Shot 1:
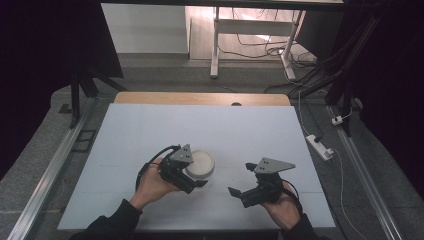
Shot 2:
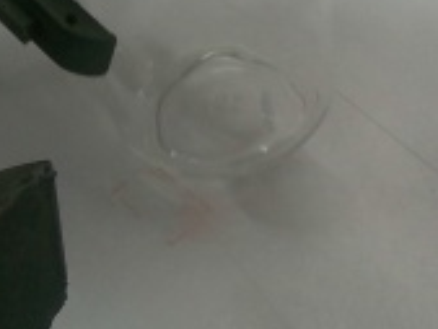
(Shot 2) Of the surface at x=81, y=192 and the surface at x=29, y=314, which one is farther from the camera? surface at x=81, y=192
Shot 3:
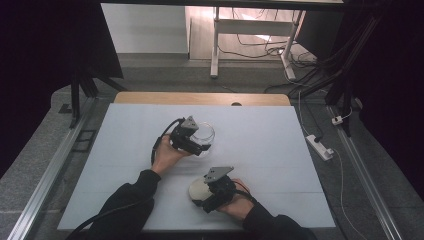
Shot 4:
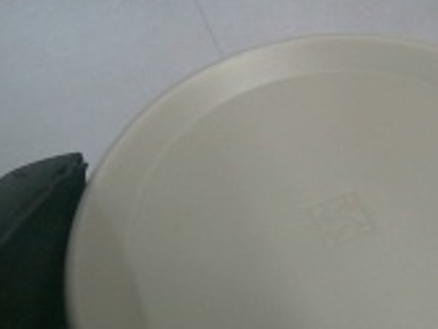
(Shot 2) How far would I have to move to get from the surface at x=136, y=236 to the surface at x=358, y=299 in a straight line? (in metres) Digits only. 0.097
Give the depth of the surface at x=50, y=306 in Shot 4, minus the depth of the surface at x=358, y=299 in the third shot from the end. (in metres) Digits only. -0.126
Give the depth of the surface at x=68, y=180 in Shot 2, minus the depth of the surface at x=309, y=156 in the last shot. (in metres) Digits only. 0.191
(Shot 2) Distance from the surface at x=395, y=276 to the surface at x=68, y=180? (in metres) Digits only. 0.156
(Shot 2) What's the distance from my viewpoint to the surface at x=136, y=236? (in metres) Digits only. 0.246
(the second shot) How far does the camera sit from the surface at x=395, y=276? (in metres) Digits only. 0.209
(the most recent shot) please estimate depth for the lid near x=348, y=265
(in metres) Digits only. 0.074
